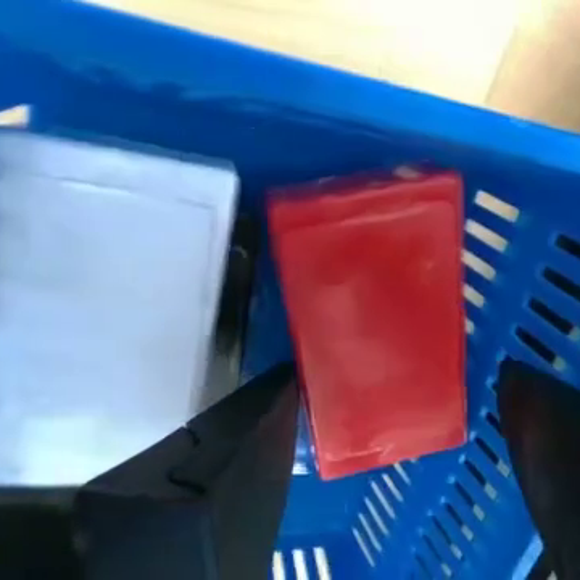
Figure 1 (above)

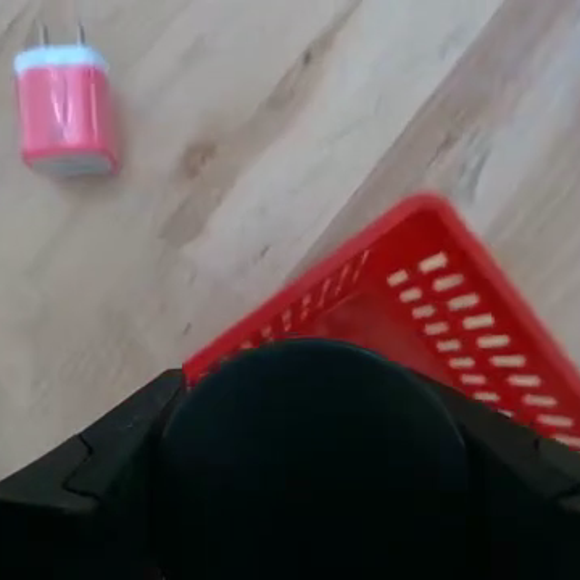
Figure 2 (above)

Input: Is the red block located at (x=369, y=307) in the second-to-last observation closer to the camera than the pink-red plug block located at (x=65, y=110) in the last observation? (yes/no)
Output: Yes.
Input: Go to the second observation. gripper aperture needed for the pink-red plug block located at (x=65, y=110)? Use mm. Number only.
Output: 29
